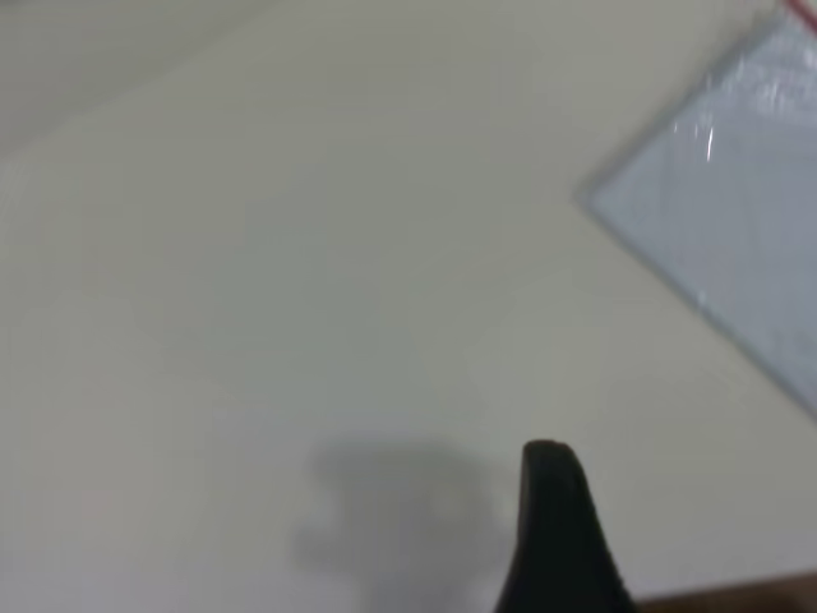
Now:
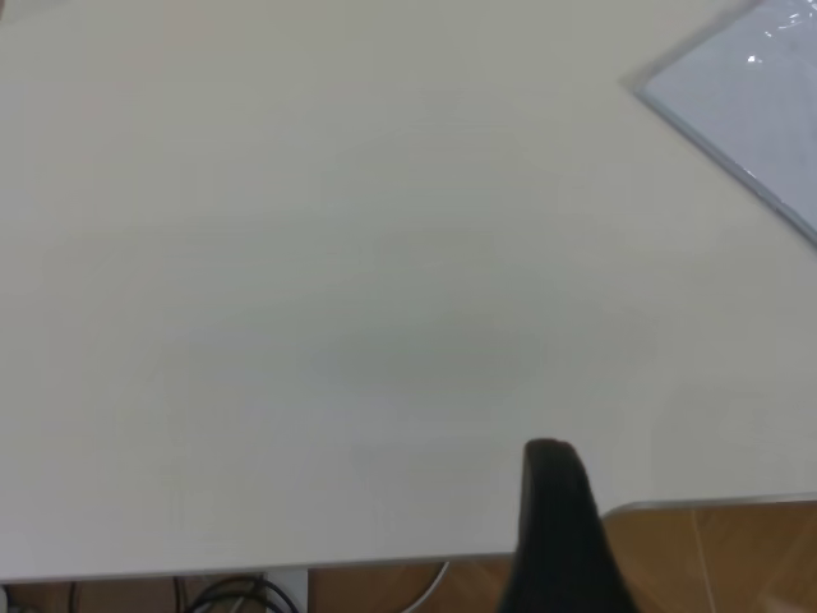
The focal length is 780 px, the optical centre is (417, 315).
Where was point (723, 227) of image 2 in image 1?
[661, 345]
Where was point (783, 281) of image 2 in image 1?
[714, 394]
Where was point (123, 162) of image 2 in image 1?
[113, 340]
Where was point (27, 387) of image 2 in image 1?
[80, 571]
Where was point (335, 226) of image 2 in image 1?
[316, 383]
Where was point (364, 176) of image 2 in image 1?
[335, 328]
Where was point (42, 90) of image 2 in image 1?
[20, 269]
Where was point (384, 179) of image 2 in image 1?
[354, 329]
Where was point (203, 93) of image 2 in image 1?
[173, 255]
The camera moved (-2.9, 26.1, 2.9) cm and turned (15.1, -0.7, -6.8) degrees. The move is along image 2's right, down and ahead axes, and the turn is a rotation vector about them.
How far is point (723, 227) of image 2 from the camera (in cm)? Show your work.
Same point in image 1: (661, 345)
Lens distortion: small
Corrected for the turn = (661, 345) rotated by (-15.1, 0.7, 6.8) degrees = (666, 590)
Parallax in y = 590 - 227 = 363 px
Pixels from centre = 590 - 315 = 275 px
Depth = (focal length · move down - pixels from centre · move ahead) / parallax = (780 · 26.1 - 275 · 2.9) / 363 = (20358 - 797.5) / 363 = 19560.5 / 363 = 53.9 cm
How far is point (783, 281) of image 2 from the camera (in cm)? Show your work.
Same point in image 1: (714, 394)
Lens distortion: small
Corrected for the turn = (714, 394) rotated by (-15.1, 0.7, 6.8) degrees = (722, 652)
Parallax in y = 652 - 281 = 371 px
Pixels from centre = 652 - 315 = 337 px
Depth = (focal length · move down - pixels from centre · move ahead) / parallax = (780 · 26.1 - 337 · 2.9) / 371 = (20358 - 977.3) / 371 = 19380.7 / 371 = 52.2 cm
